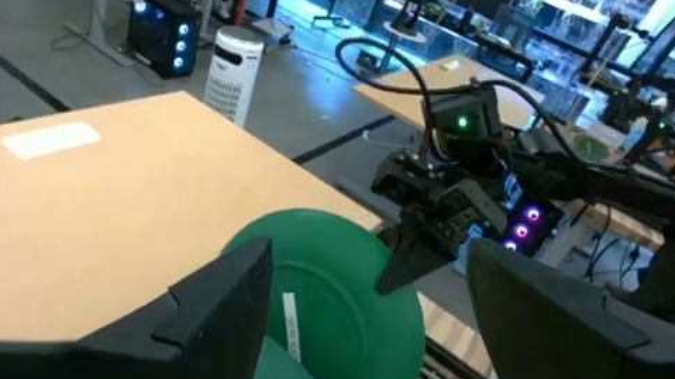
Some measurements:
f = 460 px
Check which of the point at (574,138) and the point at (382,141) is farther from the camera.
point at (382,141)
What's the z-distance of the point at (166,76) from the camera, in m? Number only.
3.07
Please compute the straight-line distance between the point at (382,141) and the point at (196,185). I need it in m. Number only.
2.50
